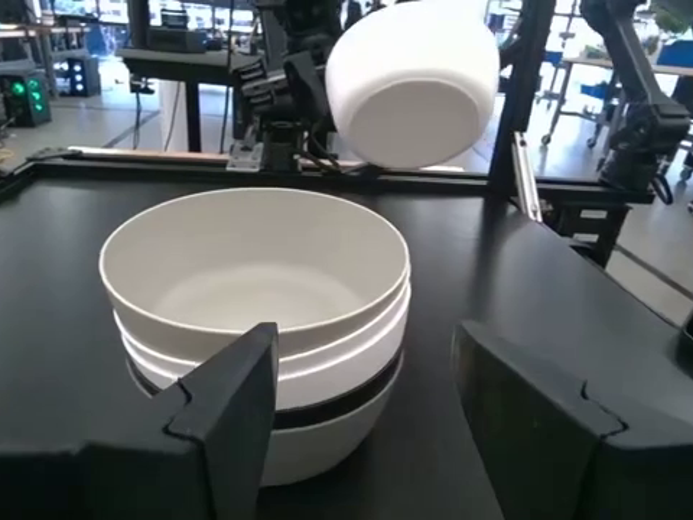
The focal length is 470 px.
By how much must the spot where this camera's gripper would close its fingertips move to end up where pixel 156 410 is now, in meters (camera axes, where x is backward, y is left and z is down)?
(0.044, 0.033, 0.002)

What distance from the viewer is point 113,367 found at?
12.83 inches

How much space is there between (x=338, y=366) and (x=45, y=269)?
0.379m

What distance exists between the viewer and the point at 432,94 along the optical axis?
1.197 feet

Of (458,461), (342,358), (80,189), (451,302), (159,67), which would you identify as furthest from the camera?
(159,67)

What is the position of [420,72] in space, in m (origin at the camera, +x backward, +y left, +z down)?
(-0.343, -0.054, -0.136)

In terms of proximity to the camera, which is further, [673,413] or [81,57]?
[81,57]

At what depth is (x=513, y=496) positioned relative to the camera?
8.0 cm

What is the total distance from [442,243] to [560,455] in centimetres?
52.1

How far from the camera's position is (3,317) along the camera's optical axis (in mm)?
365

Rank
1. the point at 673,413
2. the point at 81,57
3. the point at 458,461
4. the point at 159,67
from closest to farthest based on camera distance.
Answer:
1. the point at 458,461
2. the point at 673,413
3. the point at 159,67
4. the point at 81,57

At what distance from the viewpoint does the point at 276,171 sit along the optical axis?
2.421 feet

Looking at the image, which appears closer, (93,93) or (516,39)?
(516,39)

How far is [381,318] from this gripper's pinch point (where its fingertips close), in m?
0.100

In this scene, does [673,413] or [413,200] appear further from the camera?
[413,200]

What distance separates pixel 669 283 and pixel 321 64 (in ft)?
8.623

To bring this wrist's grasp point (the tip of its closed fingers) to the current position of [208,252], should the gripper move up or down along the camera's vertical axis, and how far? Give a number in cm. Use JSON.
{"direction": "up", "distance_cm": 2.5}

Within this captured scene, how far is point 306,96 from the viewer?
463mm

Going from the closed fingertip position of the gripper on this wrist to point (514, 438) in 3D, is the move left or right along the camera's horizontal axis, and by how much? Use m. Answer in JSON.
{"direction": "right", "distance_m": 0.023}

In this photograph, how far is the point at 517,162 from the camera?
0.736 m

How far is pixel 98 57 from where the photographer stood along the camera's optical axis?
16.940 feet

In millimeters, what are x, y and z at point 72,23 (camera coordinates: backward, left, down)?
(-4736, 2866, -2471)

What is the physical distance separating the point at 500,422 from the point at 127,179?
2.360 ft

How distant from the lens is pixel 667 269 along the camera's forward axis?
259.3 centimetres

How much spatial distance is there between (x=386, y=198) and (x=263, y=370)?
640 mm

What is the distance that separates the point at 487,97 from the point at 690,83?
3949 mm

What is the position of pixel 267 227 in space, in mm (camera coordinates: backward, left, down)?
(-313, 53, -22)
